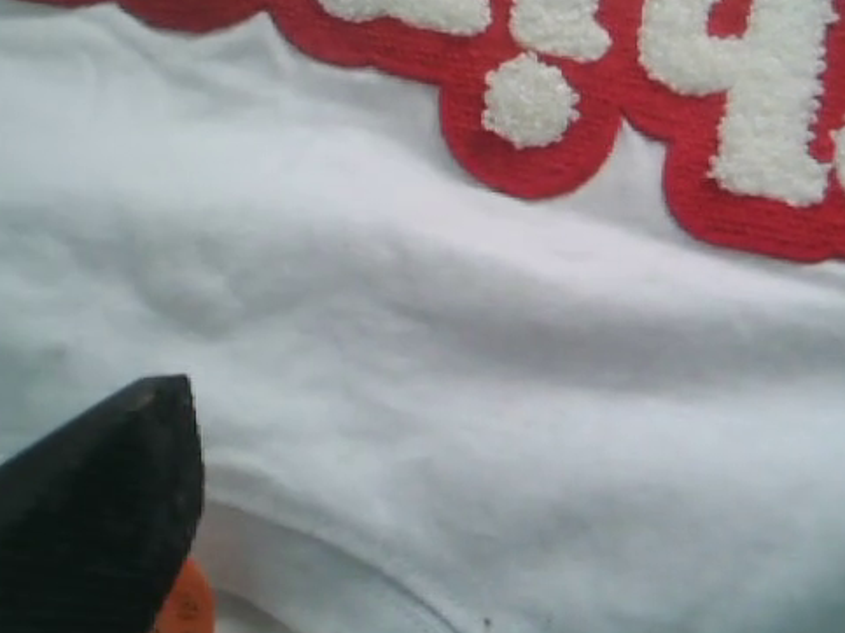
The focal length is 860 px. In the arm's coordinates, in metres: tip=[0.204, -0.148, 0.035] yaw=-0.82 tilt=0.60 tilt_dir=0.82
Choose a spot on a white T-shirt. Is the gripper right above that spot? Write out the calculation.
White T-shirt: at (497, 331)
Spot straight below the gripper: (549, 429)
Gap right in the picture: about -0.010 m
Gap up in the picture: about 0.017 m
Picture right, in the arm's axes = (cos(yaw), sin(yaw)) = (cos(-0.82), sin(-0.82)) = (0.682, -0.731)
Picture up, in the arm's axes = (-sin(yaw), cos(yaw)) = (0.731, 0.682)
Move = gap right * picture right + gap up * picture up = -0.010 * (0.682, -0.731) + 0.017 * (0.731, 0.682) = (0.006, 0.019) m
Goal = tip + move = (0.204, -0.148) + (0.006, 0.019) = (0.210, -0.129) m
Distance to move = sqrt(0.006^2 + 0.019^2) = 0.01992 m
Lined up (within 0.02 m)? 0.01992 < 0.02, so yes
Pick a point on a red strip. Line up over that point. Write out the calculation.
Red strip: at (590, 112)
Spot straight below the gripper: (549, 429)
Gap right in the picture: about 0.009 m
Gap up in the picture: about 0.065 m
Picture right, in the arm's axes = (cos(yaw), sin(yaw)) = (cos(-0.82), sin(-0.82)) = (0.682, -0.731)
Picture up, in the arm's axes = (-sin(yaw), cos(yaw)) = (0.731, 0.682)
Move = gap right * picture right + gap up * picture up = 0.009 * (0.682, -0.731) + 0.065 * (0.731, 0.682) = (0.054, 0.038) m
Goal = tip + move = (0.204, -0.148) + (0.054, 0.038) = (0.258, -0.110) m
Distance to move = sqrt(0.054^2 + 0.038^2) = 0.066 m
Lined up already (within 0.02 m)? 0.066 >= 0.02, so no
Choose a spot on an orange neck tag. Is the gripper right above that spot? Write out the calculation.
Orange neck tag: at (182, 618)
Spot straight below the gripper: (549, 429)
Gap right in the picture: about -0.061 m
Gap up in the picture: about -0.030 m
Picture right, in the arm's axes = (cos(yaw), sin(yaw)) = (cos(-0.82), sin(-0.82)) = (0.682, -0.731)
Picture up, in the arm's axes = (-sin(yaw), cos(yaw)) = (0.731, 0.682)
Move = gap right * picture right + gap up * picture up = -0.061 * (0.682, -0.731) + (-0.030) * (0.731, 0.682) = (-0.064, 0.024) m
Goal = tip + move = (0.204, -0.148) + (-0.064, 0.024) = (0.140, -0.124) m
Distance to move = sqrt((-0.064)^2 + 0.024^2) = 0.068 m
Lined up (within 0.02 m)? 0.068 >= 0.02, so no
